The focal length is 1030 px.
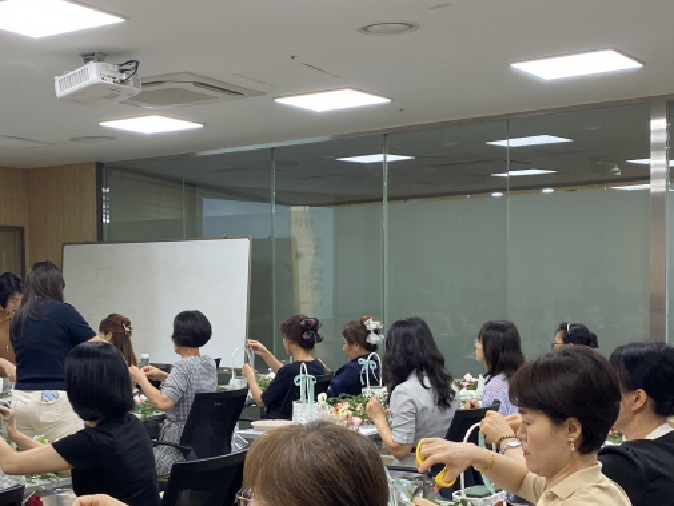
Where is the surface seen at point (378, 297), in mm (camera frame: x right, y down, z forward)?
(353, 394, 9123)

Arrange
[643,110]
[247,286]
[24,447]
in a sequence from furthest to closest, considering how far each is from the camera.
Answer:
1. [247,286]
2. [643,110]
3. [24,447]

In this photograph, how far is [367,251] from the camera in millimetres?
9225

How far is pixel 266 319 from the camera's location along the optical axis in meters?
9.72

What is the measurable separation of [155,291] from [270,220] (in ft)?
4.60

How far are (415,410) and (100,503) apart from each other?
299cm

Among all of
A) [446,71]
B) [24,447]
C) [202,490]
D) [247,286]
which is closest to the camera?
[202,490]

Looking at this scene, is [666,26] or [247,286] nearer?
[666,26]

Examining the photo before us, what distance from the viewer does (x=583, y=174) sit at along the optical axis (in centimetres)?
830

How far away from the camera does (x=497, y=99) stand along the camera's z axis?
7791mm

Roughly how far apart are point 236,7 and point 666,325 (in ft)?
14.8

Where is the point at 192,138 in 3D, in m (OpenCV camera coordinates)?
(-1.29, -1.02, 9.19)

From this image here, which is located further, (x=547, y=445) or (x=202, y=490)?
(x=202, y=490)

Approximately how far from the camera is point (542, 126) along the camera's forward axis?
27.5 feet

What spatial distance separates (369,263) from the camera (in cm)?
922

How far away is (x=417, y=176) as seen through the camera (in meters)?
8.98

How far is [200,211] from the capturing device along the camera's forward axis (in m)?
10.2

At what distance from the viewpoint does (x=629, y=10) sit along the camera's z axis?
5386 millimetres

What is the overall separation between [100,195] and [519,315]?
4.61 m

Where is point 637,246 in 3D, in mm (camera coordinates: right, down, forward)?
(2240, -32, 8121)

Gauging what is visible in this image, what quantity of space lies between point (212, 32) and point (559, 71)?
7.96 feet

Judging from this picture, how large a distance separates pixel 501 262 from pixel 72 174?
4755 millimetres

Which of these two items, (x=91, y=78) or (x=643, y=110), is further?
(x=643, y=110)
